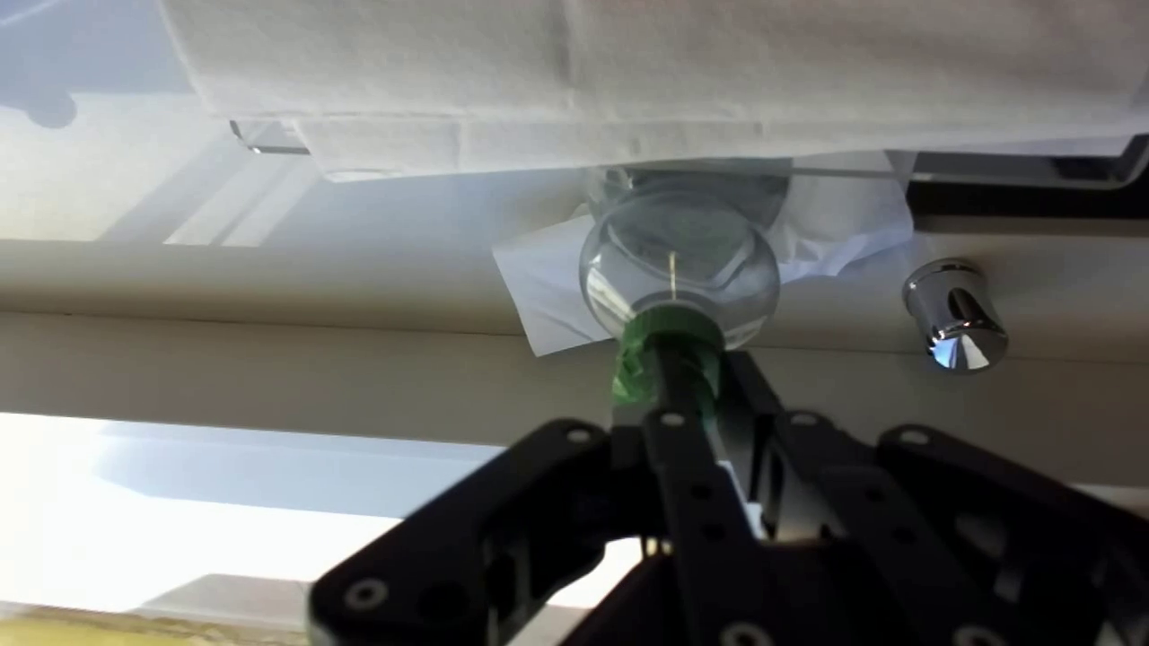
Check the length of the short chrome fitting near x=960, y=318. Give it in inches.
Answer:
around 2.7 inches
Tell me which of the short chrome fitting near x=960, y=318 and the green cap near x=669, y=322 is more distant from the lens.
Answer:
the short chrome fitting
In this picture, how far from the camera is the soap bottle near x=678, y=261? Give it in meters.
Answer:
around 0.195 meters
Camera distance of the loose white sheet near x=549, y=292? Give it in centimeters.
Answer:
around 40.9 centimeters
